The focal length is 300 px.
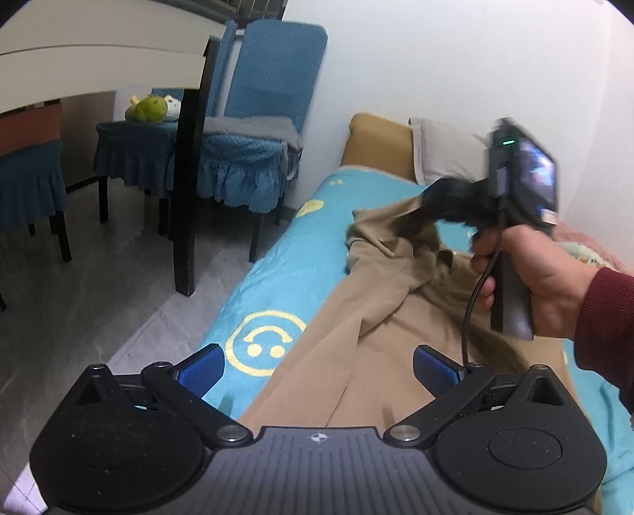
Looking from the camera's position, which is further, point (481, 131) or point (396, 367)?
point (481, 131)

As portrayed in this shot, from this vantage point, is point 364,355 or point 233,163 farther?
point 233,163

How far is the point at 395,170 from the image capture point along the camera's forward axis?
96.3 cm

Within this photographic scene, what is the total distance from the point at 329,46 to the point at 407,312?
46.16 inches

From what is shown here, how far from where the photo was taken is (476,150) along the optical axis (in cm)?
87.2

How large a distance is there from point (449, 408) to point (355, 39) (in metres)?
1.293

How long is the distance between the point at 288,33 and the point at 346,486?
1332 millimetres

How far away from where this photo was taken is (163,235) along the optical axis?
3.310ft

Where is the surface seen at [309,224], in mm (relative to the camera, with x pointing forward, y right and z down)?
(467, -17, -84)

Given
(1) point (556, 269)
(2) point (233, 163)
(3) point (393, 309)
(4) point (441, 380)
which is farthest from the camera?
(2) point (233, 163)

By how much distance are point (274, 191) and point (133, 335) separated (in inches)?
23.06

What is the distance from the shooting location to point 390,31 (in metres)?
0.848

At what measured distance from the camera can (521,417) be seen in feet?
0.185

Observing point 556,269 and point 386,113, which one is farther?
point 386,113

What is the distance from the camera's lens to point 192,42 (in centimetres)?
38.0

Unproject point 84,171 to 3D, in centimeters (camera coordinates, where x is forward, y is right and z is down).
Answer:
(116.5, -130.1, -58.3)

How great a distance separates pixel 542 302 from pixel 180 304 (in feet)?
2.681

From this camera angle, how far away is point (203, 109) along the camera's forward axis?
1.753 ft

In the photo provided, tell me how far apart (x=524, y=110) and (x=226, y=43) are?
4.262ft

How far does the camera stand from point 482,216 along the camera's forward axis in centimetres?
21.9

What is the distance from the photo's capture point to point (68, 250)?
2.410 feet

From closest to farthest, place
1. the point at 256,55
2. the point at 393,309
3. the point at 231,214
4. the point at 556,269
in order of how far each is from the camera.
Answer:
the point at 556,269 → the point at 393,309 → the point at 256,55 → the point at 231,214

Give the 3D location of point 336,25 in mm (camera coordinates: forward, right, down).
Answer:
(876, 66, -1021)
